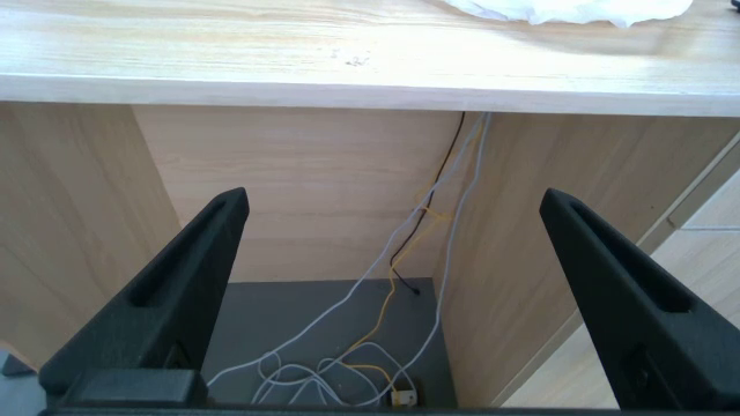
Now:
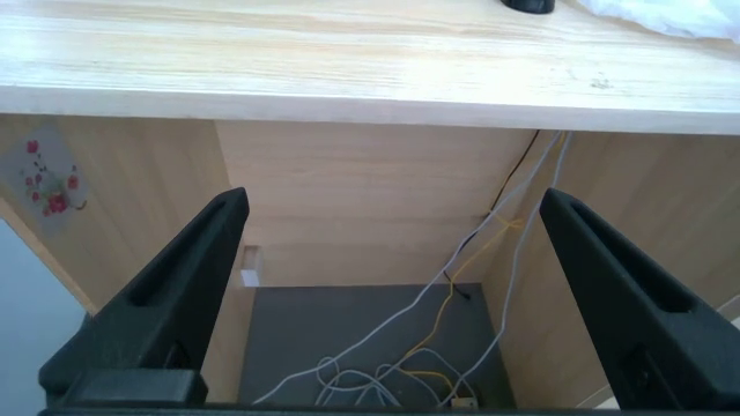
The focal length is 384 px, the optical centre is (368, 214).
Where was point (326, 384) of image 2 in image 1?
[266, 378]
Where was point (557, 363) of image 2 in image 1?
[483, 355]
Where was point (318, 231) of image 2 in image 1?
[256, 226]
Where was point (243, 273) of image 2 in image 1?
hidden
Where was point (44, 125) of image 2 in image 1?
out of view
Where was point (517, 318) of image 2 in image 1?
[455, 311]
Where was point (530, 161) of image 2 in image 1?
[455, 154]
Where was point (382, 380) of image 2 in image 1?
[322, 374]
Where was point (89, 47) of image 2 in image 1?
out of view
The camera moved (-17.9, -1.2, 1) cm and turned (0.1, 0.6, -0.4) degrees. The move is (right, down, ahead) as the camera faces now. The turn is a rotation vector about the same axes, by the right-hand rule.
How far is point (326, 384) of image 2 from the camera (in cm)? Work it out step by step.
In image 1: (266, 378)
Lens distortion: small
Corrected for the turn = (266, 378) rotated by (-0.1, -0.6, 0.4) degrees = (260, 379)
Parallax in x = 260 - 326 = -66 px
Pixels from centre = 260 - 368 = -108 px
Depth = (focal length · move right - pixels from centre · move ahead) / parallax = (384 · (-17.9) - (-108) · 1) / (-66) = (-6873.6 - (-108)) / (-66) = -6765.6 / (-66) = 102.5 cm
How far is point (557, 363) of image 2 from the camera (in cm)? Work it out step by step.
In image 1: (483, 355)
Lens distortion: small
Corrected for the turn = (483, 355) rotated by (-0.1, -0.6, 0.4) degrees = (478, 356)
Parallax in x = 478 - 557 = -79 px
Pixels from centre = 478 - 368 = 110 px
Depth = (focal length · move right - pixels from centre · move ahead) / parallax = (384 · (-17.9) - 110 · 1) / (-79) = (-6873.6 - 110) / (-79) = -6983.6 / (-79) = 88.4 cm
